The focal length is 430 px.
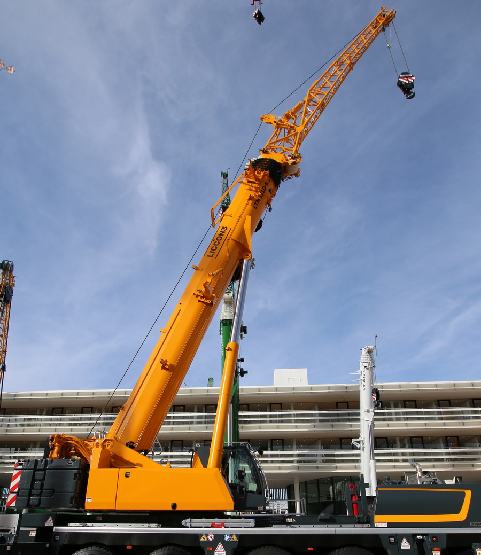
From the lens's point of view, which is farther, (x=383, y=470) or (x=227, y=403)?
(x=383, y=470)

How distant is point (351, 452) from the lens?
32188mm

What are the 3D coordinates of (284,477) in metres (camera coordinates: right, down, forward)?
(3.44, 15.64, 33.66)

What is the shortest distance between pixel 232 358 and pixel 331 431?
25.8 metres

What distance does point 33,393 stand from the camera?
3762cm

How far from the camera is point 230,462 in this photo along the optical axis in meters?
10.5

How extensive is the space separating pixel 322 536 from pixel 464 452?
99.3ft

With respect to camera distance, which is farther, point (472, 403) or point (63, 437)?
point (472, 403)

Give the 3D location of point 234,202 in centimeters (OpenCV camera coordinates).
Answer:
(-17, -232, 1338)

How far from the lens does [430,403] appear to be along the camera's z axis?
38.5m

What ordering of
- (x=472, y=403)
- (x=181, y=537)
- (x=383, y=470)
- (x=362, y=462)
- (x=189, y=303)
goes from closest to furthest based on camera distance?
(x=181, y=537) < (x=189, y=303) < (x=362, y=462) < (x=383, y=470) < (x=472, y=403)

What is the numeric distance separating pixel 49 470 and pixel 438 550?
8.63 meters

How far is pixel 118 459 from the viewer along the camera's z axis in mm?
9773

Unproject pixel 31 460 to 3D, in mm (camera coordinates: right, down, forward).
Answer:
(-4955, 4329, 10211)

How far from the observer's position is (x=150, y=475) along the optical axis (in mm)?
9477

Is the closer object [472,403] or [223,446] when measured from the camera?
[223,446]

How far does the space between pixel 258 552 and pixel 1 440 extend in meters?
35.7

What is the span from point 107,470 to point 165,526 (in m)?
1.89

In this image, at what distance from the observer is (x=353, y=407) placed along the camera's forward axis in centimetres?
3922

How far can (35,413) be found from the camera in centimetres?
4044

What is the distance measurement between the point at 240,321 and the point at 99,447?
454 cm

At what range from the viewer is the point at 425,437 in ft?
123

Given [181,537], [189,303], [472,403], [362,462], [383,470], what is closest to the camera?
[181,537]
